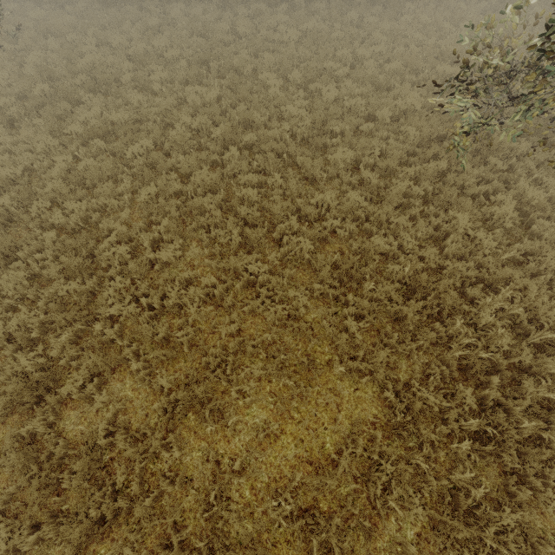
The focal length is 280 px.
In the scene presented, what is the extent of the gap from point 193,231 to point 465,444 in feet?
22.9

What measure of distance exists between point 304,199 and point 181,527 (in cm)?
698

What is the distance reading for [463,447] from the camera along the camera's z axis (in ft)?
14.1

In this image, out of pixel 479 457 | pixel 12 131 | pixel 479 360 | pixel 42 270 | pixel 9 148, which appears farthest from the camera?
pixel 12 131

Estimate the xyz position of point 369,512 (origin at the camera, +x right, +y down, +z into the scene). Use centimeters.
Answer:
(143, 365, 430)

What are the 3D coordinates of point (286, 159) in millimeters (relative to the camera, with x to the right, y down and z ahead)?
(269, -3467, 8188)

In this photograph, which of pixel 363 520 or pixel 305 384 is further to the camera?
pixel 305 384

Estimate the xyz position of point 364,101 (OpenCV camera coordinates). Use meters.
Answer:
(2.84, -5.74, 9.03)

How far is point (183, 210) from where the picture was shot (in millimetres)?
7324

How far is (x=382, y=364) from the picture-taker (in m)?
5.00

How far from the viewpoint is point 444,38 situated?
12.0 metres

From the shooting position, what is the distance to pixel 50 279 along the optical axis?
6465 millimetres

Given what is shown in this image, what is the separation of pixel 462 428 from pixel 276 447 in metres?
3.27

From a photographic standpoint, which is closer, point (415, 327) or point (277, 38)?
point (415, 327)

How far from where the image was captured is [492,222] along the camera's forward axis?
693 centimetres

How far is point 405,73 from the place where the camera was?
33.7ft

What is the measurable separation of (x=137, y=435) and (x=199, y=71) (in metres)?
12.2

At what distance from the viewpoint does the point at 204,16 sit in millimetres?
13250

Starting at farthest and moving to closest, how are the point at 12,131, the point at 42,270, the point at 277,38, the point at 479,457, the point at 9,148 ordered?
1. the point at 277,38
2. the point at 12,131
3. the point at 9,148
4. the point at 42,270
5. the point at 479,457

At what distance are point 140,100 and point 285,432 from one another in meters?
12.2

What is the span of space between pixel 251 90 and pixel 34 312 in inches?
388

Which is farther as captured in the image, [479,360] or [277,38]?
[277,38]

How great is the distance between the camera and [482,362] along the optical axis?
4.82 m
